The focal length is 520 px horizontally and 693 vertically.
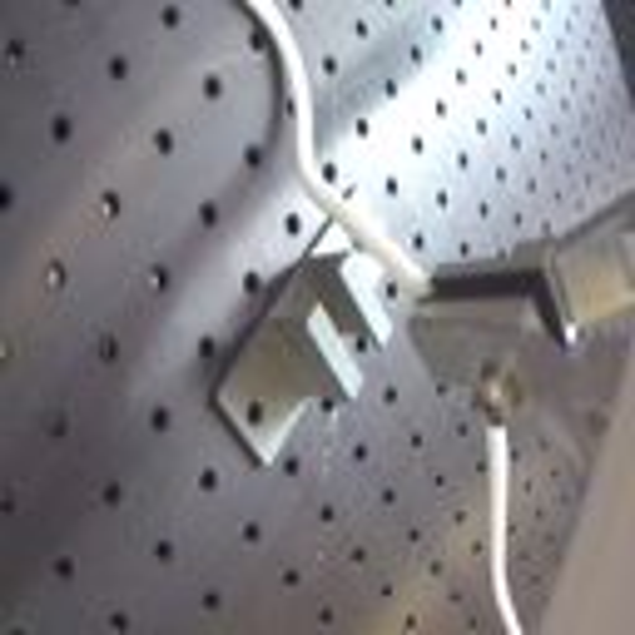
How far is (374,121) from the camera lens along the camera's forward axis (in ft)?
0.716

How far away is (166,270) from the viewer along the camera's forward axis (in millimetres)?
166

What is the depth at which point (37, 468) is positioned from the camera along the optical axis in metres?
0.141

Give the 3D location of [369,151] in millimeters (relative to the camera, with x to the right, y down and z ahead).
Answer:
(20, -54, 216)

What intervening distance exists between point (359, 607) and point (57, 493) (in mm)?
137

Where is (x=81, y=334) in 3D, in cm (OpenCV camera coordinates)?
(-7.4, 0.3, 14.9)

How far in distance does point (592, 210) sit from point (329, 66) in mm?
244

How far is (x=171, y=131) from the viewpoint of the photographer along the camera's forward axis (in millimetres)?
164

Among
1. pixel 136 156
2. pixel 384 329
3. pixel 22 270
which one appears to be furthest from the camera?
pixel 384 329

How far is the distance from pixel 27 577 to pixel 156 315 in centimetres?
7.7

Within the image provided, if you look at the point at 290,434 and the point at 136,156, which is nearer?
the point at 136,156

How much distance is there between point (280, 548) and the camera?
195 mm

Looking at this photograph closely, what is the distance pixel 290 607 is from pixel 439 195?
160mm

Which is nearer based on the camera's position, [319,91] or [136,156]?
[136,156]

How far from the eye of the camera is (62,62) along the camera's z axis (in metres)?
0.141

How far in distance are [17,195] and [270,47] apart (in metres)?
0.100

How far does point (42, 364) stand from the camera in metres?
0.142

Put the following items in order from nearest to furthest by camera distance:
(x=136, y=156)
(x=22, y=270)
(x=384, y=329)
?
(x=22, y=270)
(x=136, y=156)
(x=384, y=329)

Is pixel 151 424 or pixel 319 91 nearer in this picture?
pixel 151 424

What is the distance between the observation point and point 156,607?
16.5 centimetres

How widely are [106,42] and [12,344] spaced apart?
0.253ft

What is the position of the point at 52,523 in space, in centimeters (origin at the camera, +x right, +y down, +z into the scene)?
(-8.4, 4.7, 14.4)

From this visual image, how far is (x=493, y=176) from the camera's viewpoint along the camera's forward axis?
0.272 m
